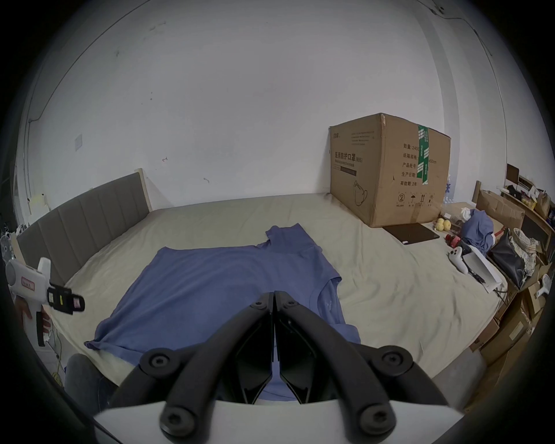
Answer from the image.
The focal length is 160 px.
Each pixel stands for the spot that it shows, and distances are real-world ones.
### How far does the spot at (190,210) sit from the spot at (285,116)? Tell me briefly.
~910 mm

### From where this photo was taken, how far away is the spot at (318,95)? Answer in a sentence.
I'd estimate 900 mm.

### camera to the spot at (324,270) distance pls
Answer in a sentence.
I'd say 425 mm.

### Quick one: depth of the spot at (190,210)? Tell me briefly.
Looks like 1030 mm.

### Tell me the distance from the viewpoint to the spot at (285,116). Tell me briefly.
Around 970 mm.

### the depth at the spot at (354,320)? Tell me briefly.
294 mm from the camera.

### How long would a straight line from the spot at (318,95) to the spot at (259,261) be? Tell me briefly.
Around 1137 mm.

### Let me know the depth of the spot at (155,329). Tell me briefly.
Approximately 265 mm.

